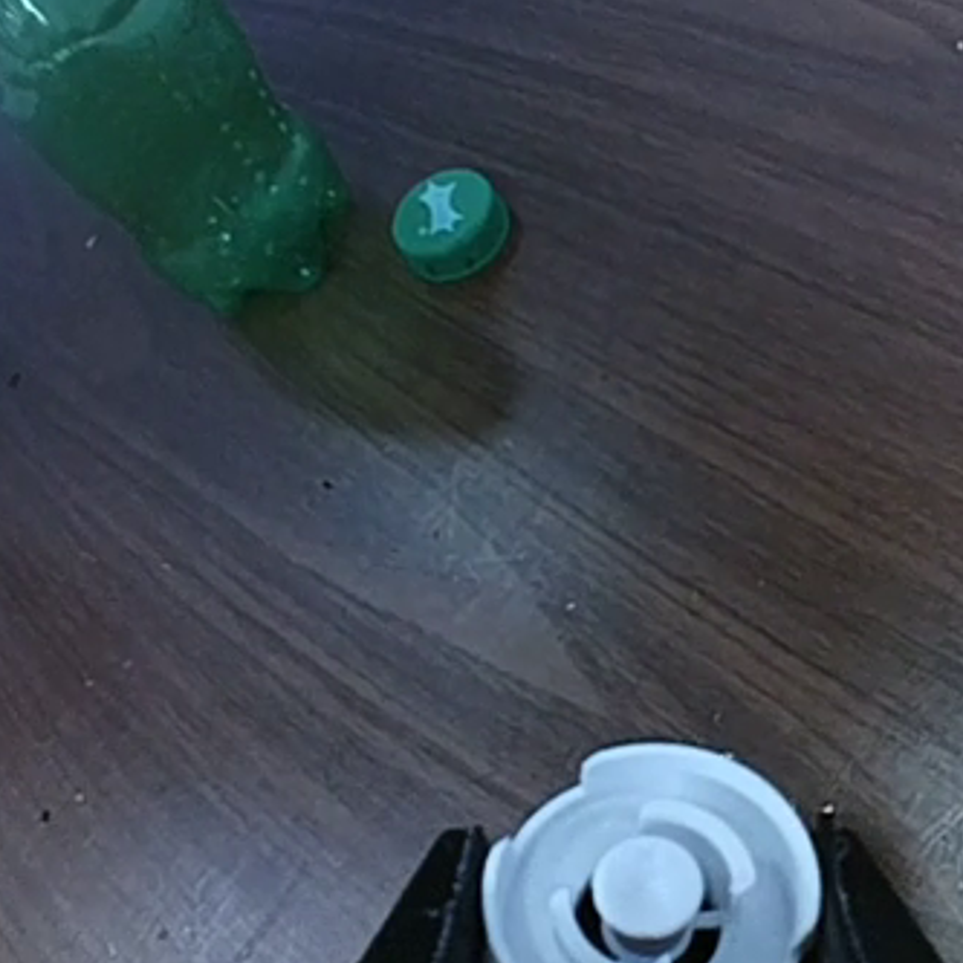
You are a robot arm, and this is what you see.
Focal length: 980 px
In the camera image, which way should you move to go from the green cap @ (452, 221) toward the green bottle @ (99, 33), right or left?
left
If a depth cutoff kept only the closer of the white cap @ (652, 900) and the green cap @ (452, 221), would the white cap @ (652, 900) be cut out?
no
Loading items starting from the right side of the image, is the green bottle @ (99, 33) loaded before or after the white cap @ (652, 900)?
after
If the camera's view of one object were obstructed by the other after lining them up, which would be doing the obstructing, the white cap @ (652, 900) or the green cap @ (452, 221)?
the white cap
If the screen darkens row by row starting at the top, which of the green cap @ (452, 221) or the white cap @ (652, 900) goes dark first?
the green cap
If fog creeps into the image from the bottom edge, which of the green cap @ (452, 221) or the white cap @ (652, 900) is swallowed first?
the white cap
